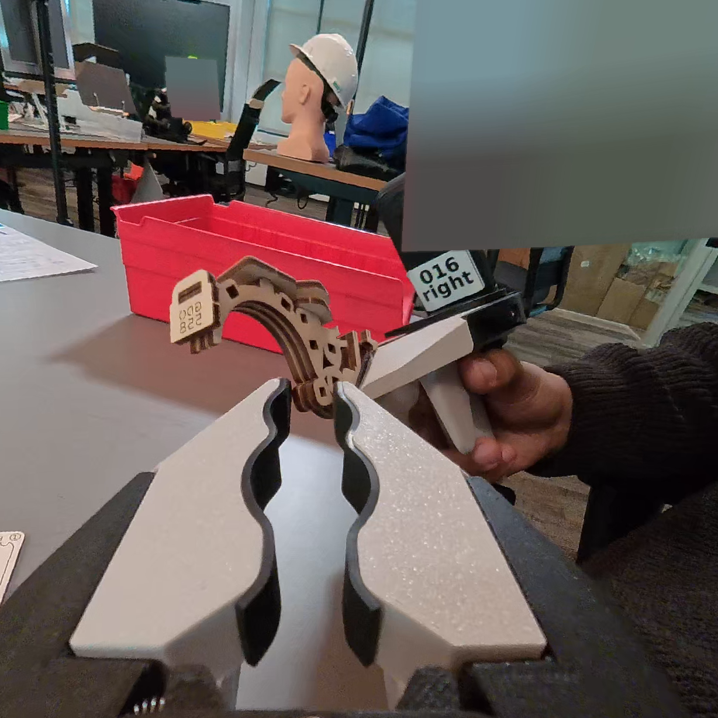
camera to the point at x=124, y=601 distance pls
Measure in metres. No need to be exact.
~0.06 m
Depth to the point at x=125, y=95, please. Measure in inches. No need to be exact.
~137 in
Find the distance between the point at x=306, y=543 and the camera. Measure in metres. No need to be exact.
~0.25 m
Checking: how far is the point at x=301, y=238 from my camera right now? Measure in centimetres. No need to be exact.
~63 cm
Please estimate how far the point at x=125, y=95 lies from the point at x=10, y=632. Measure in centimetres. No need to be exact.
~422 cm
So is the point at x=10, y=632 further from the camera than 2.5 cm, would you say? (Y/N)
Y
